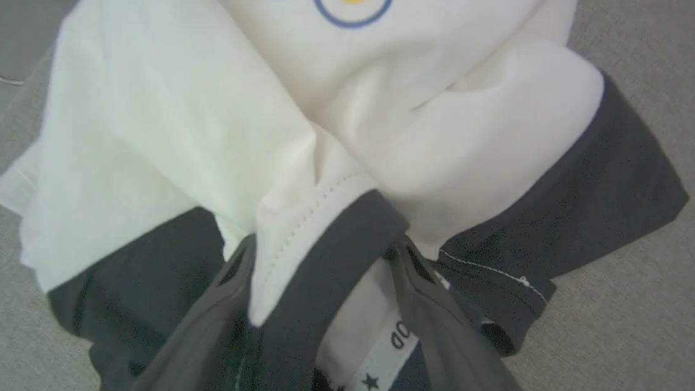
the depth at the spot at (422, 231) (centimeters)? That's 12.4cm.
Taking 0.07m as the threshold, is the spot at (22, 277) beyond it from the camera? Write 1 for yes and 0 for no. 1
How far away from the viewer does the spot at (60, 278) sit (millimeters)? The spot at (60, 278) sits about 102mm away.
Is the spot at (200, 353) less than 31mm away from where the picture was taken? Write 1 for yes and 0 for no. 0
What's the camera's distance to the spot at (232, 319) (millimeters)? I'd estimate 71mm.
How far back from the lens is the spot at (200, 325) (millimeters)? 66mm from the camera.
